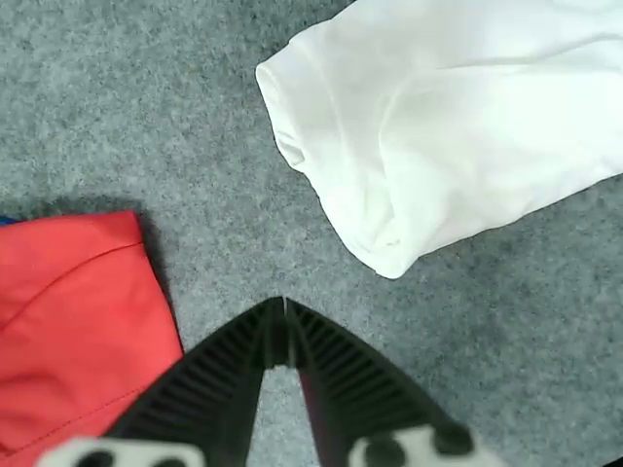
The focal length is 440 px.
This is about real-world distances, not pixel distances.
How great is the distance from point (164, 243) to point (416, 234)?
0.418 feet

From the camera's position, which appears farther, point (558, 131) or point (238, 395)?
point (558, 131)

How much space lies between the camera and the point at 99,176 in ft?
0.717

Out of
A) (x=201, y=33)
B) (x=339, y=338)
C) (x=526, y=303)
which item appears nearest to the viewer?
(x=339, y=338)

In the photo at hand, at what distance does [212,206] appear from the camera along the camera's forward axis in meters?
0.222

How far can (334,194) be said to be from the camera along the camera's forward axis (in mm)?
217

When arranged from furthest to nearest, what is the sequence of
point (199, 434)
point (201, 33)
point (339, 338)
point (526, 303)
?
point (526, 303)
point (201, 33)
point (339, 338)
point (199, 434)

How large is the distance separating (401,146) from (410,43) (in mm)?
45

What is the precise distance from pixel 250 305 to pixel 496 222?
13.1 cm

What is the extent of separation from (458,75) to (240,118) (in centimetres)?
10.3

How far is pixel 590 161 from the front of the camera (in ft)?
0.675

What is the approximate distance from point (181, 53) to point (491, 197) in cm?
15.9

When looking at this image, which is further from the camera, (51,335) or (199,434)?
(51,335)

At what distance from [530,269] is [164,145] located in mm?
192

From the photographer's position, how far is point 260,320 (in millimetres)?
118

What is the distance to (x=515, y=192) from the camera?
208 millimetres

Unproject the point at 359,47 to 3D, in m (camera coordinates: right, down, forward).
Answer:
(0.022, -0.085, 0.198)

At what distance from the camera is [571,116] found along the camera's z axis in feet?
0.664

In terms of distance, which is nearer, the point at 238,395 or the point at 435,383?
the point at 238,395

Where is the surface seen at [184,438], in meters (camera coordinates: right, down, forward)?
(-0.023, 0.036, 0.079)

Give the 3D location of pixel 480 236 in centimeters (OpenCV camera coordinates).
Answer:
(8.5, 0.1, 22.1)

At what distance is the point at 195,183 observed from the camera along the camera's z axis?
0.720 ft

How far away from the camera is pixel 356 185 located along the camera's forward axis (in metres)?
0.216
